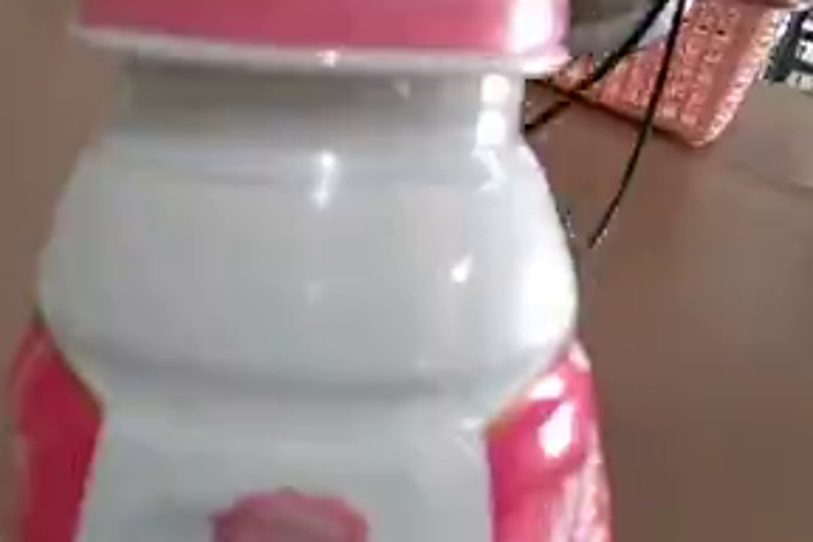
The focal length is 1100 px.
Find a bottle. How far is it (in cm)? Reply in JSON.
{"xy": [311, 424], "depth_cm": 7.6}
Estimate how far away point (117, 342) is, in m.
0.078
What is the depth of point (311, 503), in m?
0.076
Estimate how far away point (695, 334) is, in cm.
71.4
